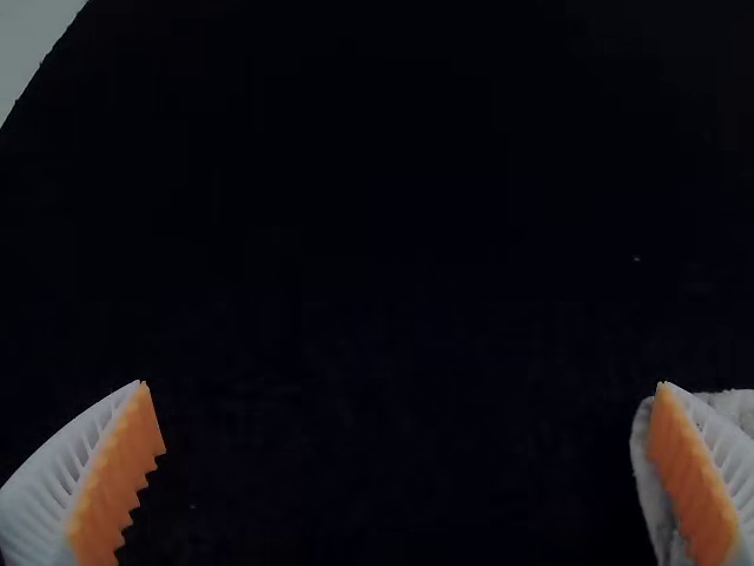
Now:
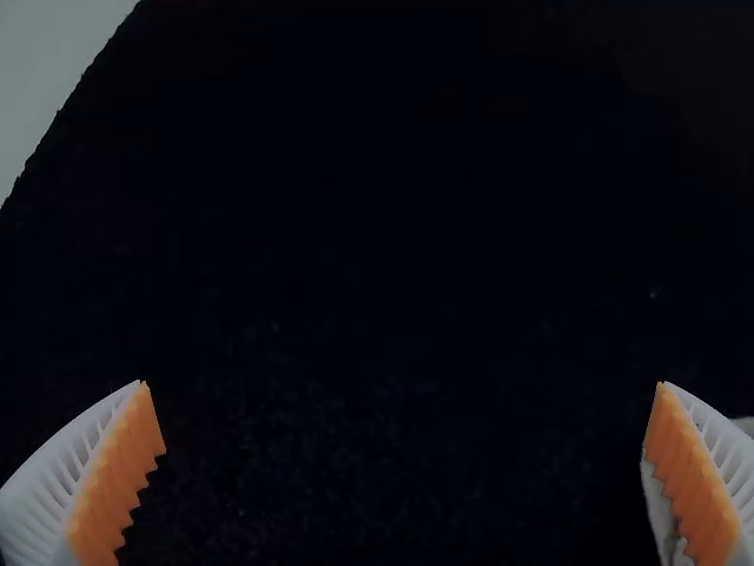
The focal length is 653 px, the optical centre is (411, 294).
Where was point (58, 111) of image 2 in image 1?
[16, 101]
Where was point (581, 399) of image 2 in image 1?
[558, 374]
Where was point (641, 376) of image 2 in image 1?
[624, 348]
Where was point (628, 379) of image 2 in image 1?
[610, 351]
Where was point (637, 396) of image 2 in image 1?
[621, 370]
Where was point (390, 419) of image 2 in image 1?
[347, 403]
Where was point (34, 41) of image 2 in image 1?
out of view
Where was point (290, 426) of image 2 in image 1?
[240, 415]
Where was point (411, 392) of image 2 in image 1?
[370, 373]
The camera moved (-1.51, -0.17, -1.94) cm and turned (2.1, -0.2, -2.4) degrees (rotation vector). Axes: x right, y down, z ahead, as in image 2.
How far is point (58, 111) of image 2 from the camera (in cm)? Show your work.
Same point in image 1: (16, 101)
Lens distortion: too large to triangulate
Depth by eye: about 30.3 cm
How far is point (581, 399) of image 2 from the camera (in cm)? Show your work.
Same point in image 1: (558, 374)
Lens distortion: too large to triangulate
Depth by eye: about 25.5 cm
